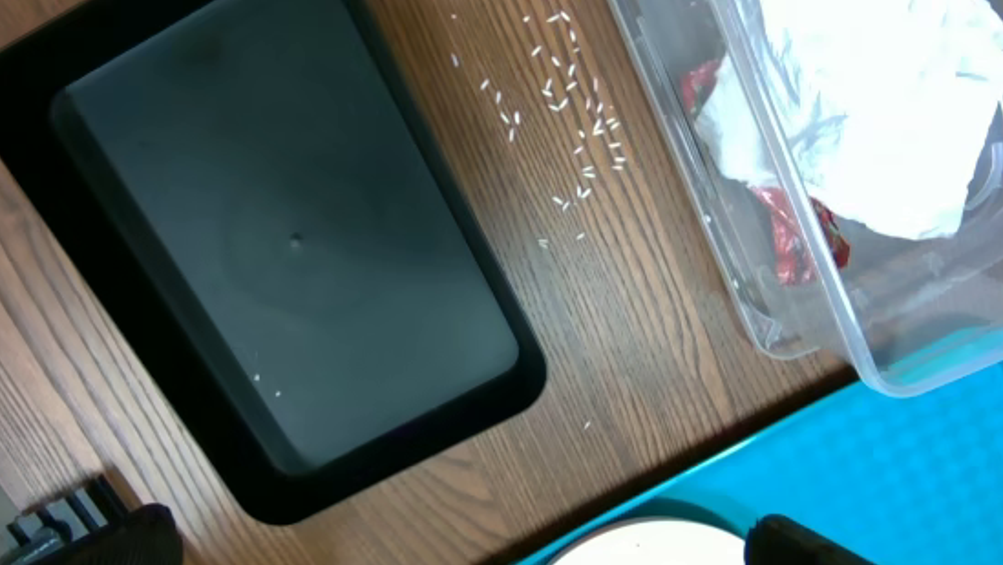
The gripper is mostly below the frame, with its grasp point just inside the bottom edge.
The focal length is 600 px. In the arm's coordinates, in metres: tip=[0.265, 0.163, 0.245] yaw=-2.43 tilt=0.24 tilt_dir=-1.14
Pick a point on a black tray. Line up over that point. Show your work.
Black tray: at (344, 357)
Going straight down, the gripper lands at: (436, 291)
Gap right in the image ≈ -0.054 m
Gap up in the image ≈ -0.039 m
Image right, in the arm's axes = (cos(yaw), sin(yaw)) = (cos(-2.43), sin(-2.43)) = (-0.757, -0.653)
Image up, in the arm's axes = (-sin(yaw), cos(yaw)) = (0.653, -0.757)
Move = gap right × image right + gap up × image up = -0.054 × (-0.757, -0.653) + (-0.039) × (0.653, -0.757) = (0.015, 0.065) m
Target = tip + move = (0.265, 0.163) + (0.015, 0.065) = (0.280, 0.228) m
Distance to move = √(0.015² + 0.065²) = 0.067 m
Lined up before moving (within 0.02 m)? 0.067 ≥ 0.02, so no
